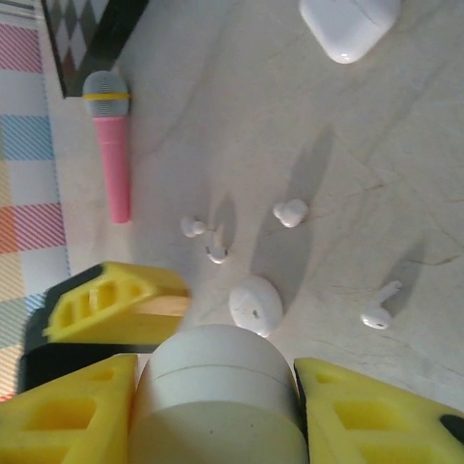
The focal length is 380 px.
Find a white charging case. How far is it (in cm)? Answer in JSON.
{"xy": [215, 426], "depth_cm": 6.8}
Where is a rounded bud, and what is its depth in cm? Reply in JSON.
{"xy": [289, 213], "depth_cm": 26.3}
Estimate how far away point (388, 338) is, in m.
0.230
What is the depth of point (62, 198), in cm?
70.3
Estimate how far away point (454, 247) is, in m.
0.194
